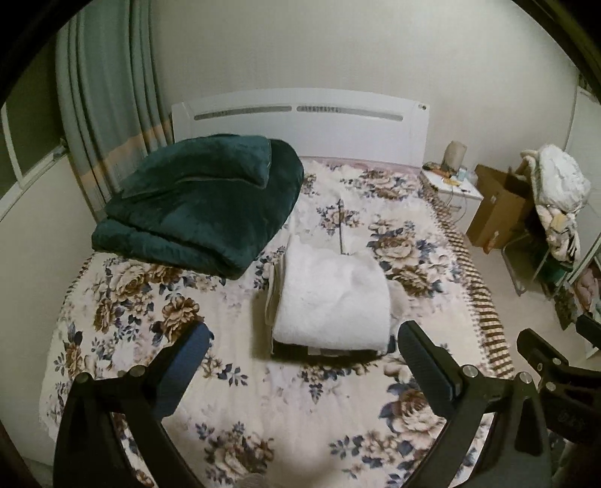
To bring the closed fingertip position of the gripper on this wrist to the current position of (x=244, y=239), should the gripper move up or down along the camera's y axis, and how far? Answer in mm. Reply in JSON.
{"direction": "up", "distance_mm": 83}

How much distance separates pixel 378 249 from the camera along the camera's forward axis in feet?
2.72

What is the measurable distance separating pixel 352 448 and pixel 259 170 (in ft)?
3.30

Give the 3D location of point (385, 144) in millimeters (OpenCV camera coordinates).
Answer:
(573, -736, 1329)

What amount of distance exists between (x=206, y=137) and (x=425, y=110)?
137.5cm

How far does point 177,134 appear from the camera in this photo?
54.70 inches

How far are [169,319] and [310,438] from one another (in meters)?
0.52

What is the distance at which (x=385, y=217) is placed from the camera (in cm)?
96.7

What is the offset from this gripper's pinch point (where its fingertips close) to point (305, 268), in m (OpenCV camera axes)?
(0.013, -0.004, 0.354)

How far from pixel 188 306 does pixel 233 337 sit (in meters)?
0.19

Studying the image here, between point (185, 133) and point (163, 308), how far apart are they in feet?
4.52

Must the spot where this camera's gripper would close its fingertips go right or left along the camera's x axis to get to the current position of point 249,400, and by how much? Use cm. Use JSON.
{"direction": "left", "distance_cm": 12.1}

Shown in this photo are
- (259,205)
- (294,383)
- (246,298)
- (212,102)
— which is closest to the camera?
(294,383)

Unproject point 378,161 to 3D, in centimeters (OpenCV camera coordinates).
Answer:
(54.0, -63.7, 140.8)

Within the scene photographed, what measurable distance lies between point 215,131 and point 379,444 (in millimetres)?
1822

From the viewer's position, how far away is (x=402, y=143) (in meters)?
1.31

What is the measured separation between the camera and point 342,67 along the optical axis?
106.7cm

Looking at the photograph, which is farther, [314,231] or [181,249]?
[314,231]

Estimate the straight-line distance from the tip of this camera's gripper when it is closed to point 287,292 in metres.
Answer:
0.31

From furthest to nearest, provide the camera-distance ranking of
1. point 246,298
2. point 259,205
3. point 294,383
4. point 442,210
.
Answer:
point 442,210 > point 259,205 > point 246,298 > point 294,383

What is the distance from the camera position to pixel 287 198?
3.178 feet

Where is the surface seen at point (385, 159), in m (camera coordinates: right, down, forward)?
(0.587, -0.651, 1.395)

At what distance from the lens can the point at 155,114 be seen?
1.17 meters

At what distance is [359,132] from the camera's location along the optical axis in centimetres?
129.9

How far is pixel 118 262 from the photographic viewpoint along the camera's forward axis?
0.74 m

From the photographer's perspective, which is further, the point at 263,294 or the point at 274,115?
the point at 274,115

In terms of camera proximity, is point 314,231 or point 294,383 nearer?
point 294,383
